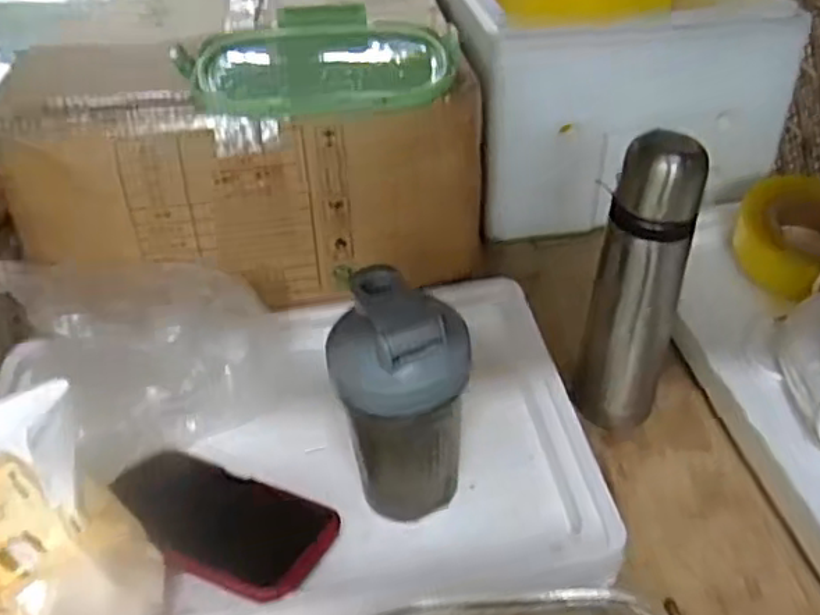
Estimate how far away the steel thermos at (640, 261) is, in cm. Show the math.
Edge pixels: (673, 130), (602, 429)
Actual size across the line of sight ≈ 23.9 cm
Size in pixels = sqrt((673 - 602)^2 + (429 - 130)^2) = 307 px
Focal length ≈ 780 px
Distance from the camera = focal length * actual size / size in pixels = 780 * 23.9 / 307 = 60.7 cm
